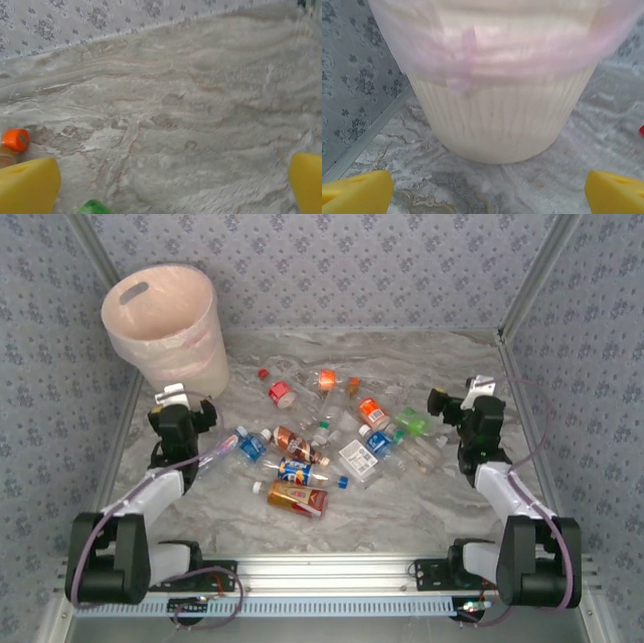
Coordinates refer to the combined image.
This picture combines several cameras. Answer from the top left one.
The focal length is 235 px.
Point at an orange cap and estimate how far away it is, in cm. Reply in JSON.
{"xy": [15, 139], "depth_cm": 30.0}
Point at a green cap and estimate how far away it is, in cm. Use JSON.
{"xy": [93, 212], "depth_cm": 19.8}
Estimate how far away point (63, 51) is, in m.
0.476
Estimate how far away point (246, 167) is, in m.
0.252
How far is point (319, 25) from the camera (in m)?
0.390
